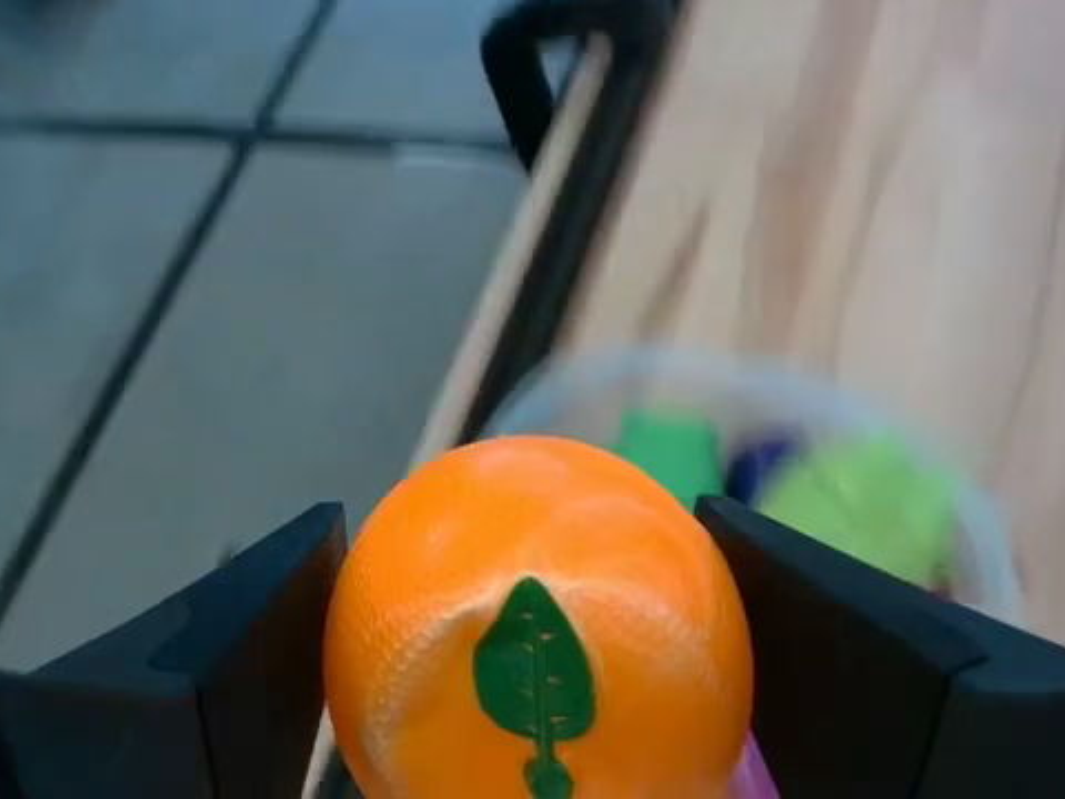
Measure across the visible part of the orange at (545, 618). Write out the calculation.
Real size ~ 4.7 cm
Endpoints: (329, 618), (744, 618)
Size in the image = 744 - 329 = 415 px
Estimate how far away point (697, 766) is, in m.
0.076
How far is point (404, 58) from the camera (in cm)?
177.1
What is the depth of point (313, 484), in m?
1.362
